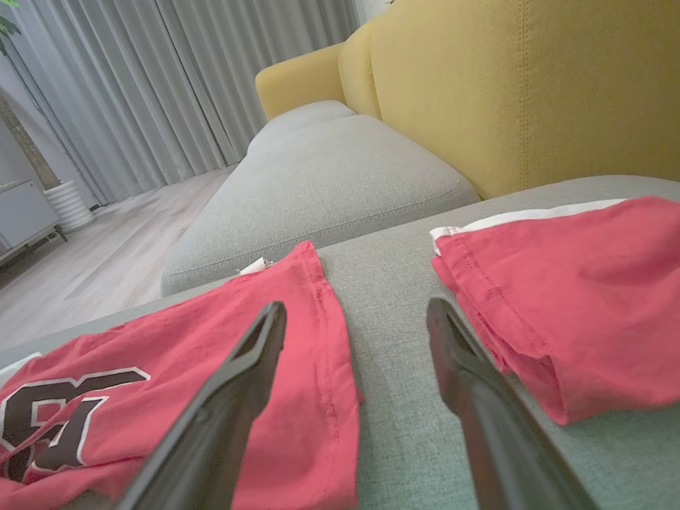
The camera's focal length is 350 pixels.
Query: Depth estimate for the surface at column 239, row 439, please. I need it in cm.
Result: 7.2
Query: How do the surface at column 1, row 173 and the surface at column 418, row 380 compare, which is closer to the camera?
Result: surface at column 418, row 380
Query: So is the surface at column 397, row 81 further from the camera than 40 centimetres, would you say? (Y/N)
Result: Y
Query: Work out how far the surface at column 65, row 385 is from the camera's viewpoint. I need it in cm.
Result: 21.4
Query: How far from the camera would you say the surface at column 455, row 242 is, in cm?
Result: 22.8
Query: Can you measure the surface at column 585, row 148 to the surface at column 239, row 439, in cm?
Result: 56.6
